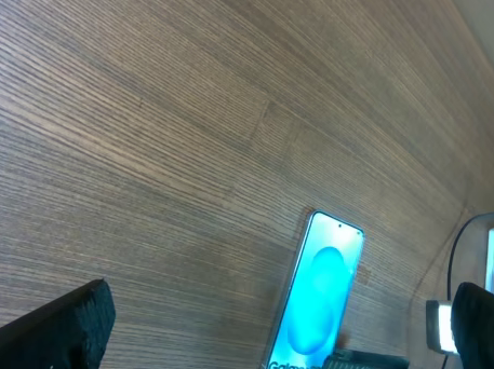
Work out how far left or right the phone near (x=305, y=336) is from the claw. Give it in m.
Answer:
Right by 0.016 m.
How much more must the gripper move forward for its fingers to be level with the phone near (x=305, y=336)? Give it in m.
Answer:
Approx. 0.138 m.
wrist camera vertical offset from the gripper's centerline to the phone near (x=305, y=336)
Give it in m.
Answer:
Down by 0.184 m.
